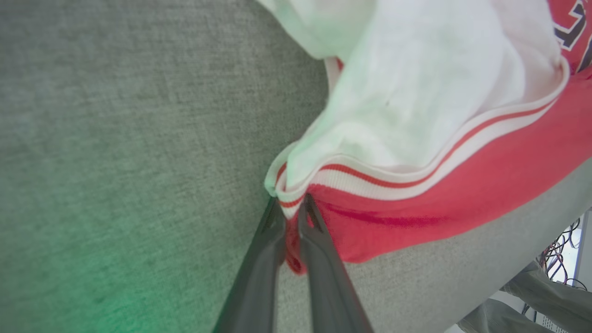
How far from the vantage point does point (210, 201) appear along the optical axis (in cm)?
7.2

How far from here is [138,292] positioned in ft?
0.229

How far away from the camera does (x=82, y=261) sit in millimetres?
62

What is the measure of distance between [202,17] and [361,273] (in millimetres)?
117

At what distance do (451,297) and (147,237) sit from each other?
0.178 metres

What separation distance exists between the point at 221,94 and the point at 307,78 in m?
0.028

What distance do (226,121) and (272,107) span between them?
0.015 metres

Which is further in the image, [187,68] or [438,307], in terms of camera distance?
[438,307]

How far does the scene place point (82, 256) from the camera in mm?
61

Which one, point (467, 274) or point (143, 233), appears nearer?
point (143, 233)

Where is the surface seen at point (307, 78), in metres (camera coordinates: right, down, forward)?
(0.004, -0.026, 0.073)

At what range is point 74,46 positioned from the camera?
5.1 cm

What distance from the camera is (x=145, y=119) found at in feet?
0.197

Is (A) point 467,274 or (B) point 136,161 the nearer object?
(B) point 136,161

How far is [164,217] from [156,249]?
1.1 centimetres

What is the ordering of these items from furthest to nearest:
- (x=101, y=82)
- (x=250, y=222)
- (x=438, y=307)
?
(x=438, y=307) > (x=250, y=222) > (x=101, y=82)

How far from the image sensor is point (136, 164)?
0.062 metres

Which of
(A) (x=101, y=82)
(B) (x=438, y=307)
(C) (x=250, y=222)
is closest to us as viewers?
(A) (x=101, y=82)

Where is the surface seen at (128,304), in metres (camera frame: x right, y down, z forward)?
(-0.054, 0.047, 0.069)

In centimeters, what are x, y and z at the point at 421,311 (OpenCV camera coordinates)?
(7.6, 9.3, 13.4)

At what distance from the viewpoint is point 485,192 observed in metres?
0.132

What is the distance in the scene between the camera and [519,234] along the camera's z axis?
0.162 m
